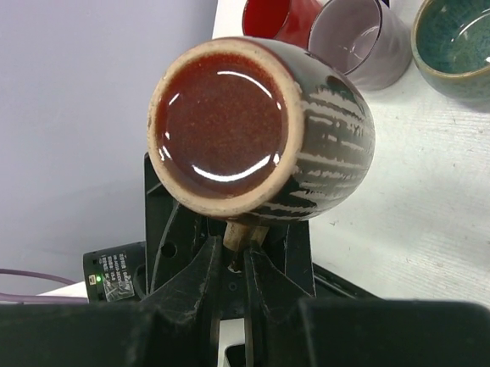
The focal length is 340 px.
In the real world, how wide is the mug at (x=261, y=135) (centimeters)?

5.6 centimeters

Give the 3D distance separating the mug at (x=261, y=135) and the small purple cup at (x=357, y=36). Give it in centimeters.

39.0 centimeters

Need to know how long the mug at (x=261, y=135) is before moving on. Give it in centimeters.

7.9 centimeters

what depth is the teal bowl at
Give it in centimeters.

33.3 centimeters

